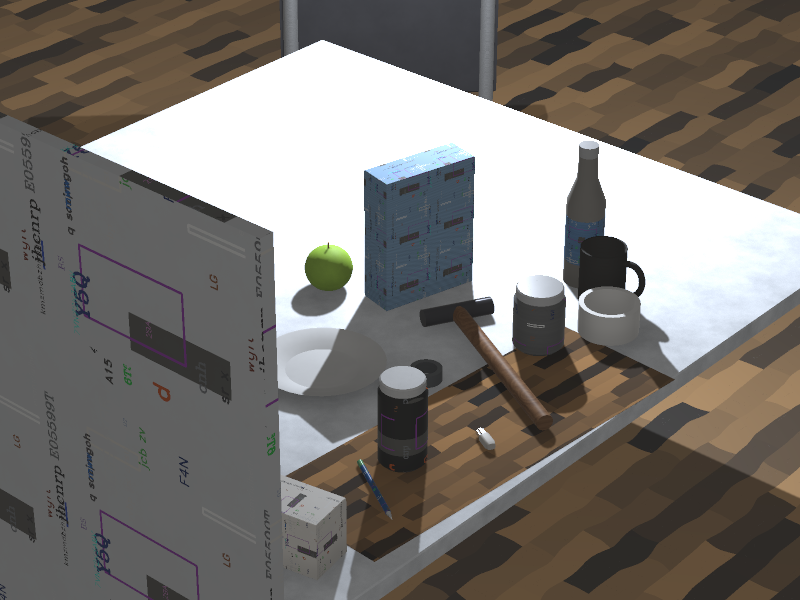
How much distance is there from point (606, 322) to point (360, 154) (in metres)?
0.727

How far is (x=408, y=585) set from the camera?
3.841 metres

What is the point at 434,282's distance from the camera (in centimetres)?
335.2

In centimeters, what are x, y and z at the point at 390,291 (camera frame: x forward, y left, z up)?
(330.6, 1.4, 1.3)

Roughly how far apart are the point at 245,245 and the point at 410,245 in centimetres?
96.3

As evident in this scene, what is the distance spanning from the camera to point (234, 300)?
2394 millimetres

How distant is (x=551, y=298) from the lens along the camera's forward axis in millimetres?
3160

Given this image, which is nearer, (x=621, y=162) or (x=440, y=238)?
(x=440, y=238)

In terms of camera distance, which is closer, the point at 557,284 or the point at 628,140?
the point at 557,284

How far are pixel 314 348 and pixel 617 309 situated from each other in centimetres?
46.0

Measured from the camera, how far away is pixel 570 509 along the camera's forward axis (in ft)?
13.245

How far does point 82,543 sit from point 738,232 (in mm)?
1271

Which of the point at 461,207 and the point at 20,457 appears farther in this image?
the point at 461,207

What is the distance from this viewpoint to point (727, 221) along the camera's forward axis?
3569 mm

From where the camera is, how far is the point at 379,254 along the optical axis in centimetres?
328.6

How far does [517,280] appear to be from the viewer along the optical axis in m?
3.401

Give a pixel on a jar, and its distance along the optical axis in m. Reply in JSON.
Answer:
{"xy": [539, 315], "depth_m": 3.167}

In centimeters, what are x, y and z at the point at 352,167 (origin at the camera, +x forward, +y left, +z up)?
(373.2, 8.0, 22.4)

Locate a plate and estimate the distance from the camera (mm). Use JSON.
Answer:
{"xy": [327, 361], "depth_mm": 3188}
